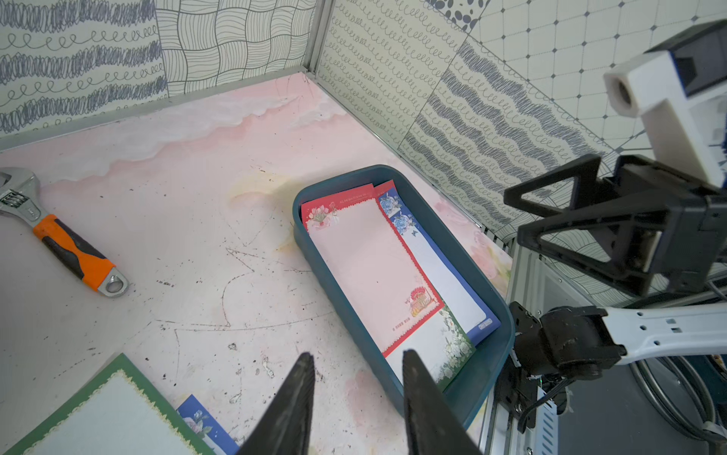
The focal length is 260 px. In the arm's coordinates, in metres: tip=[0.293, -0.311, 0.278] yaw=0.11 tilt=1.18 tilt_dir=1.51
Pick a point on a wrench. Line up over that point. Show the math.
Wrench: pixel (74, 251)
Spot straight below the gripper: (273, 415)
Error right in the image ≈ -0.240 m
Error up in the image ≈ 0.131 m
Image right, in the arm's axes = (cos(yaw), sin(yaw)) = (cos(0.11), sin(0.11)) = (0.994, 0.110)
Image up, in the arm's axes = (-sin(yaw), cos(yaw)) = (-0.110, 0.994)
Move = error right × image right + error up × image up = -0.240 × (0.994, 0.110) + 0.131 × (-0.110, 0.994) = (-0.253, 0.104) m
New position = tip + move = (0.293, -0.311) + (-0.253, 0.104) = (0.040, -0.207) m
Distance to move = √((-0.253)² + 0.104²) = 0.274 m
Lined up before the move (within 0.02 m)? 0.274 ≥ 0.02, so no
